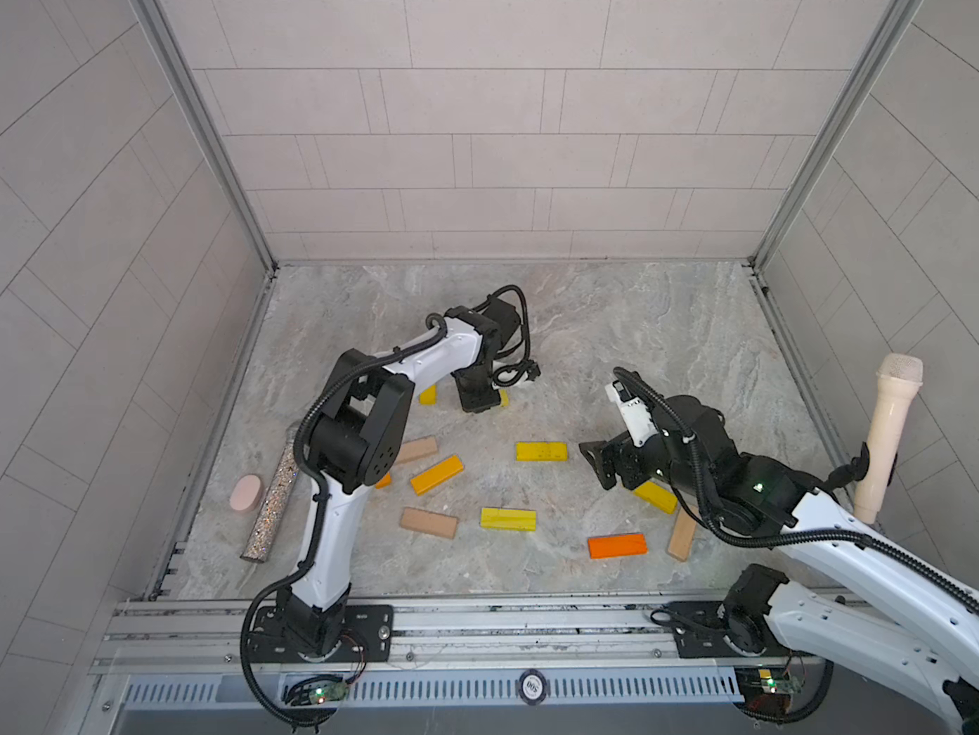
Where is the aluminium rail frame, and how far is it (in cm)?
(430, 634), 75.1 cm
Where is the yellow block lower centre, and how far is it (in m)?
(504, 520), 0.845 m
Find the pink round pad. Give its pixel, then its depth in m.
(245, 494), 0.859 m
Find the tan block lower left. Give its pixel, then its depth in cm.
(415, 520), 85.2 cm
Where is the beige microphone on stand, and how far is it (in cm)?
(899, 377), 66.1 cm
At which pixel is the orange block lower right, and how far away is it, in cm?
(607, 545), 82.7 cm
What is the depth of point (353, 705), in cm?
69.5
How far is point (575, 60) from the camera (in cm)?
90.3
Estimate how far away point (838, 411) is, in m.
1.003
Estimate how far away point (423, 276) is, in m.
1.203
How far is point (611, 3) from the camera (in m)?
0.838
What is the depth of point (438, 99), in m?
0.959
